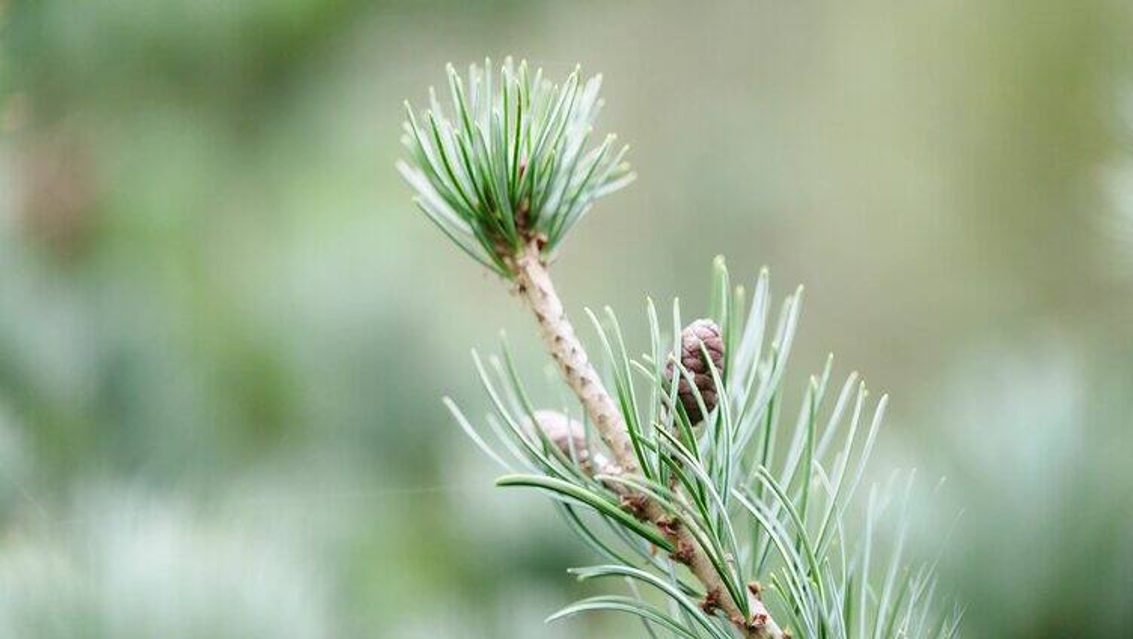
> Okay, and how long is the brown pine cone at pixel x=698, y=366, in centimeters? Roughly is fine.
2 cm.
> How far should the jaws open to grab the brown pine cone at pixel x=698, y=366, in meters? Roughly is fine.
0.01 m.
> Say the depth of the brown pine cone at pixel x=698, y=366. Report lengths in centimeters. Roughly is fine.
46 cm.
